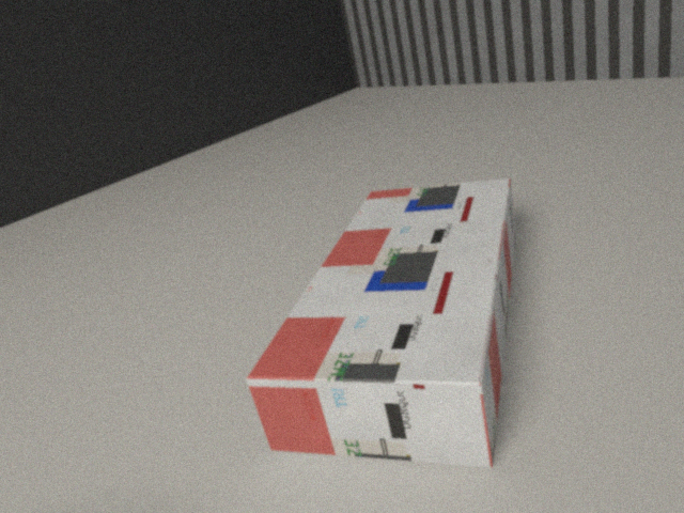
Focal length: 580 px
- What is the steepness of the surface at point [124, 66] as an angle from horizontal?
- 90°
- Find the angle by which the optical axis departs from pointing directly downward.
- 65°
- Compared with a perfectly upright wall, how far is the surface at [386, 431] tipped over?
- 0°
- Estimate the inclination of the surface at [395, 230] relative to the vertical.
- 90°
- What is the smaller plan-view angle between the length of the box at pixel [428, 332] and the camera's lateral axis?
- 73°
